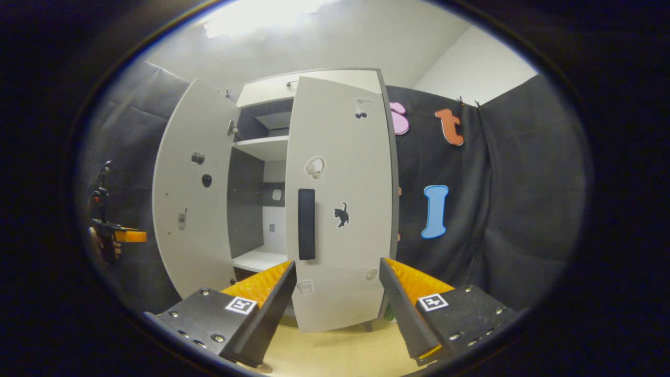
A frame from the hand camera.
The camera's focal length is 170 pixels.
distance from the surface at [298, 295] to the surface at [356, 201] is roughly 0.293 meters
The surface at [255, 213] sits 0.643 meters from the camera.
Seen from the camera, the surface at [356, 201] lies at a depth of 0.378 meters.
The distance between the camera and the surface at [310, 66] comes out to 1.523 meters.
Comparing the surface at [411, 278] and the surface at [298, 295], the more distant object is the surface at [298, 295].
A string stretched from the surface at [235, 219] to the surface at [411, 278] would measure 0.558 meters.
